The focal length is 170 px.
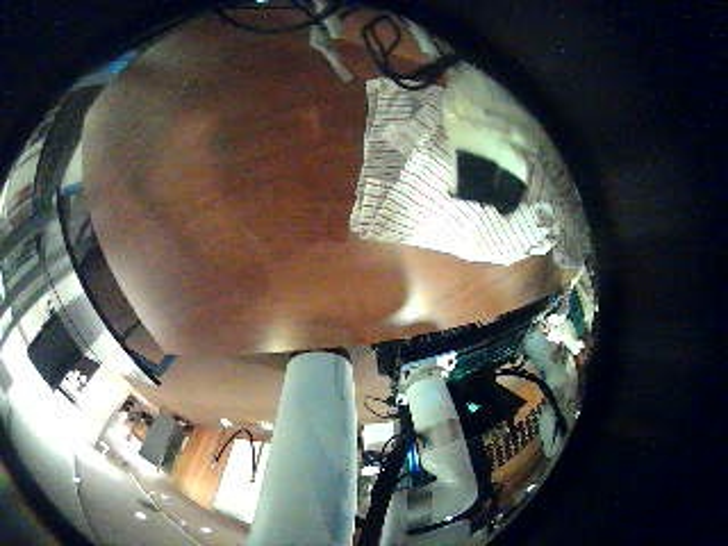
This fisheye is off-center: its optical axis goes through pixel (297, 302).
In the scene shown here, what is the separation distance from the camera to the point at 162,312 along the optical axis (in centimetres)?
23.1

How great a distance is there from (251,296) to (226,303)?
0.038 m

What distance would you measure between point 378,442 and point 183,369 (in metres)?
2.653

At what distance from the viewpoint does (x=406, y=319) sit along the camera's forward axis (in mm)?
181

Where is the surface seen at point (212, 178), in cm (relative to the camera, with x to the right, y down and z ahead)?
(-7.7, -11.5, 12.5)

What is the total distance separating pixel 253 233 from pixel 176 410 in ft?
17.365

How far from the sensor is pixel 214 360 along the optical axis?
1611mm

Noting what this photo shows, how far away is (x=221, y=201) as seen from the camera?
0.448 ft

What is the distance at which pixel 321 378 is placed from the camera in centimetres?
96.1

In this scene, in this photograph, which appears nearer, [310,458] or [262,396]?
[310,458]

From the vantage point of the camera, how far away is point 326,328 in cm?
20.3

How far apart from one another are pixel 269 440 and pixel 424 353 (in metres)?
3.633

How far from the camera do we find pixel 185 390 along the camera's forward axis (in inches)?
90.54

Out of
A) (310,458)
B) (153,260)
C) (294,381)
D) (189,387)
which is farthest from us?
(189,387)

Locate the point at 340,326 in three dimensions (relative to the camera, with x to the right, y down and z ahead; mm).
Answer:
(52, 28, 199)

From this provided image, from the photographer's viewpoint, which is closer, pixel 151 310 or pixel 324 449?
pixel 151 310

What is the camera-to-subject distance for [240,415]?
2.455 meters

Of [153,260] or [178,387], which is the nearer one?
[153,260]

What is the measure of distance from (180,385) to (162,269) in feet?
9.796

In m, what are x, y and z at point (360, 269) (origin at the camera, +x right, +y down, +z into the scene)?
(0.062, -0.032, 0.157)

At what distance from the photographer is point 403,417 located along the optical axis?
16.81 inches

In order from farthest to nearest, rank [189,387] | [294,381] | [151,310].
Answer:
[189,387] > [294,381] > [151,310]

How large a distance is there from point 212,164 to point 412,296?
0.241 meters
